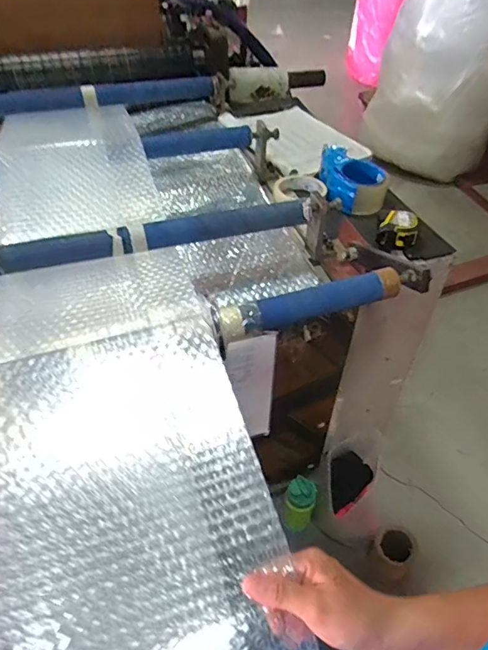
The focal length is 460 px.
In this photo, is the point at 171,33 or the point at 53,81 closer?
the point at 53,81

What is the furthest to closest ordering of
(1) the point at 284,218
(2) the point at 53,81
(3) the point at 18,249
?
(2) the point at 53,81 > (1) the point at 284,218 > (3) the point at 18,249

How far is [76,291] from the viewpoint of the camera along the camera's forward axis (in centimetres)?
62.2

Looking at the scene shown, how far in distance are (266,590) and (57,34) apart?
131.4 cm

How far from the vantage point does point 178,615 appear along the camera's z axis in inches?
12.57

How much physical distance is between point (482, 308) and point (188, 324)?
166.7 centimetres

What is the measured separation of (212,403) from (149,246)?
0.955ft

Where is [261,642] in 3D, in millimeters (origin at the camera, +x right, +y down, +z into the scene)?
(13, 230, 314)

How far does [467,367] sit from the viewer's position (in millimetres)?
1605

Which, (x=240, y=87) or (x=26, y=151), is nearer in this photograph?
(x=26, y=151)

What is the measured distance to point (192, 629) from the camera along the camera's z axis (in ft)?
1.032

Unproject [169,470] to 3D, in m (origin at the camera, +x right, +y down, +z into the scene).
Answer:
(-0.064, 0.126, 0.389)

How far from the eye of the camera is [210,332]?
47.8 centimetres

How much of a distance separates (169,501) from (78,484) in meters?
0.075

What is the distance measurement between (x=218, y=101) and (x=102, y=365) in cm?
80.6

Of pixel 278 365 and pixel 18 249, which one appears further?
pixel 278 365

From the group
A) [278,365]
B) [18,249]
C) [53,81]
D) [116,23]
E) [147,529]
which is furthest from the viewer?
[116,23]

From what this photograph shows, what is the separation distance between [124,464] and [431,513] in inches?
43.43

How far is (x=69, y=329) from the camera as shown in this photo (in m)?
0.600

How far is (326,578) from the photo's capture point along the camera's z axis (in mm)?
320

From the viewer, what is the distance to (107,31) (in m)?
1.182

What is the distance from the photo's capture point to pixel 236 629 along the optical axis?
31.6 cm

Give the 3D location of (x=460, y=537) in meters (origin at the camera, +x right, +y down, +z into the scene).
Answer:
(0.582, 0.572, 1.171)
